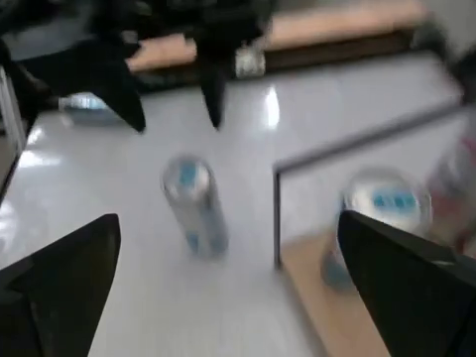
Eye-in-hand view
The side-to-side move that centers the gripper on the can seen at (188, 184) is 0.8 inches left.
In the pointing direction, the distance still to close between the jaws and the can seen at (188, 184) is 7.2 inches.
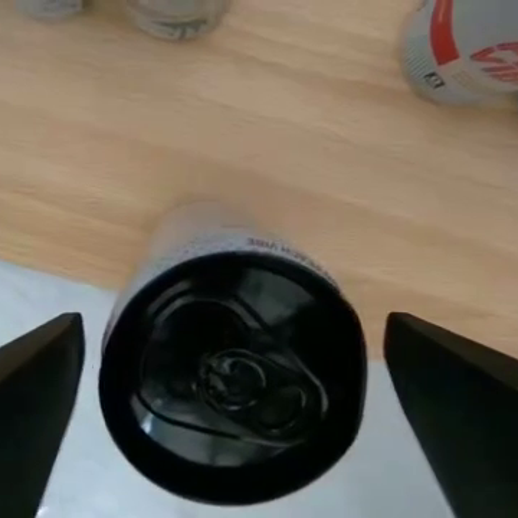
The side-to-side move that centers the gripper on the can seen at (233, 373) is 0.1 inches left.
